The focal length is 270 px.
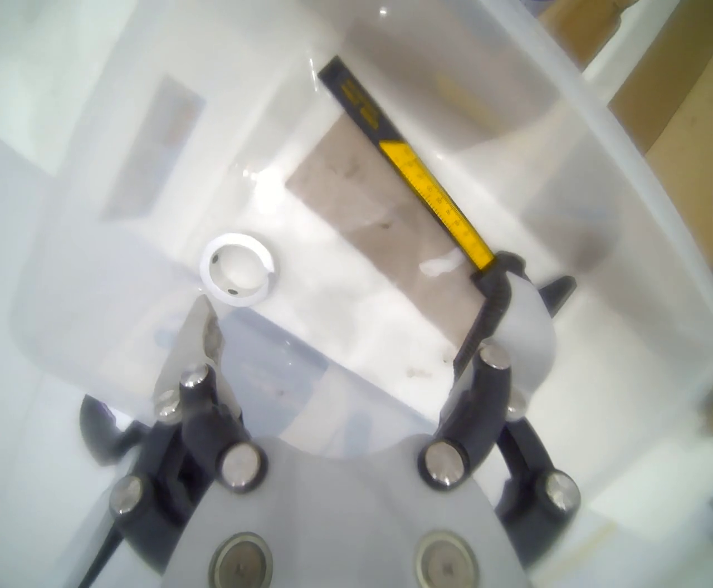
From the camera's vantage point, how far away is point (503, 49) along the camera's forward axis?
82 mm

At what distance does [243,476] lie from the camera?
2.14 inches

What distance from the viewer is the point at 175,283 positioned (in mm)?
188

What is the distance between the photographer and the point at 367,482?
0.055 metres

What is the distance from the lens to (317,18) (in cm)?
14.2

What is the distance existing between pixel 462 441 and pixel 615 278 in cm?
24.4

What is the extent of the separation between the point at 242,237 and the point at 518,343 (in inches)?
6.11

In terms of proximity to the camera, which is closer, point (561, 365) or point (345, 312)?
point (345, 312)

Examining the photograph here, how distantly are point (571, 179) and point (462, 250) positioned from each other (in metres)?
0.091

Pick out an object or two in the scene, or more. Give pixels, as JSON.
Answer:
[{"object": "smooth bright metal ring", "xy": [208, 272]}]

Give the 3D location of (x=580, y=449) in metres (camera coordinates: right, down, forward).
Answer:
(0.252, 0.177, 0.269)

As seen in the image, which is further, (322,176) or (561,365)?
(561,365)

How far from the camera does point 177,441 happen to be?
0.246 feet

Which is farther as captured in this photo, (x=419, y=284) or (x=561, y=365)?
(x=561, y=365)

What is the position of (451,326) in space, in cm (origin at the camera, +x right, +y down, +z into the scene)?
(8.2, 3.3, 21.1)

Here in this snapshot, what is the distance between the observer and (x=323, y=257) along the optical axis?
0.618 feet

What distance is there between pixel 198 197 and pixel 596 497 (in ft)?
1.761

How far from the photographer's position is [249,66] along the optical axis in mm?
152
